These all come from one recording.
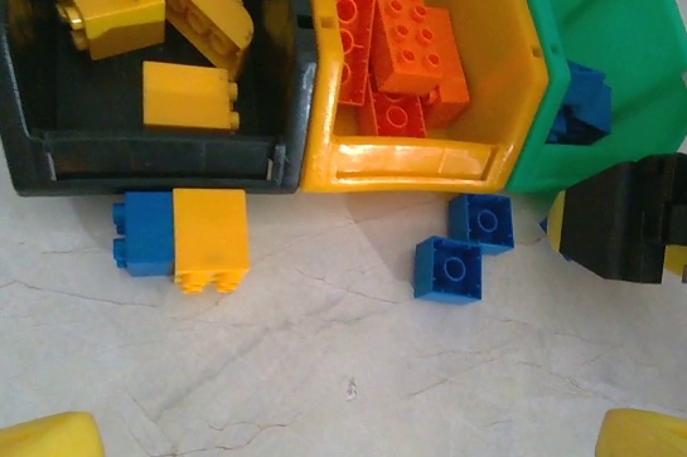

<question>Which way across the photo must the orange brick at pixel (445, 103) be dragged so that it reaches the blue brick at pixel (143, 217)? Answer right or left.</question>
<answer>Left.</answer>
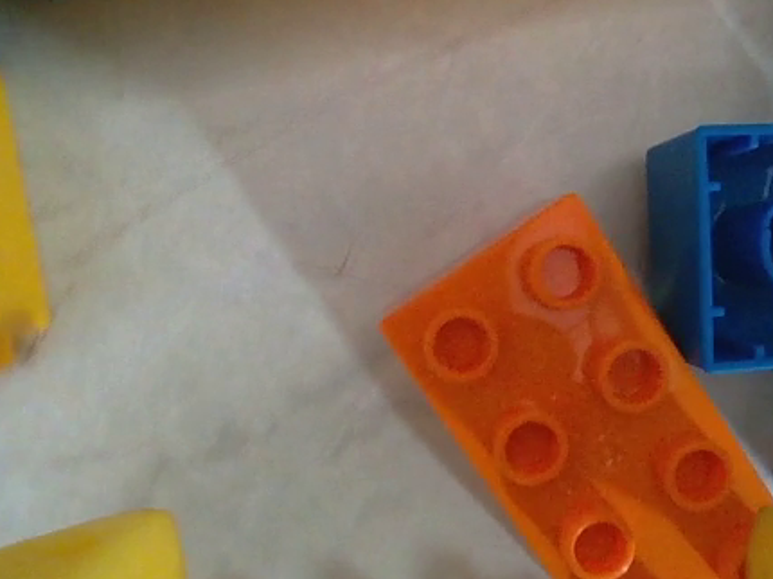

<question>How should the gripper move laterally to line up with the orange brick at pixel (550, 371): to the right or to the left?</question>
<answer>Right.</answer>
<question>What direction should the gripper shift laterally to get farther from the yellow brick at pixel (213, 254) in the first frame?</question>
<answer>Right.</answer>
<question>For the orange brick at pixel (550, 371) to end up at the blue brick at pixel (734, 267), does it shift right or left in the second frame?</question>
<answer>Right.</answer>
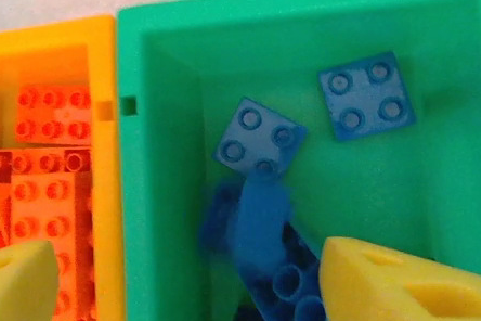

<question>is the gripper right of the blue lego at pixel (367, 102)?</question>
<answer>No.</answer>
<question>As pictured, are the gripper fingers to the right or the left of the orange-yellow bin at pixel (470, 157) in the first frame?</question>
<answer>Left.</answer>
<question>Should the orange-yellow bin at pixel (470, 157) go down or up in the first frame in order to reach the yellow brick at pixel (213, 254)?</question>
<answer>Down.</answer>
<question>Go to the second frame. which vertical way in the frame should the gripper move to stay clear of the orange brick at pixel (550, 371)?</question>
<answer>Down.</answer>
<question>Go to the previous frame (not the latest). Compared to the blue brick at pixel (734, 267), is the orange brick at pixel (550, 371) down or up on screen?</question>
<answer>Down.</answer>
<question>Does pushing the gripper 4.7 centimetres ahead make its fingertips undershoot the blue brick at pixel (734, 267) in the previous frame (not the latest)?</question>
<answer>No.</answer>
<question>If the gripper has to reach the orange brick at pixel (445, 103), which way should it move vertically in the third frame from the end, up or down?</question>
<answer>Up.</answer>
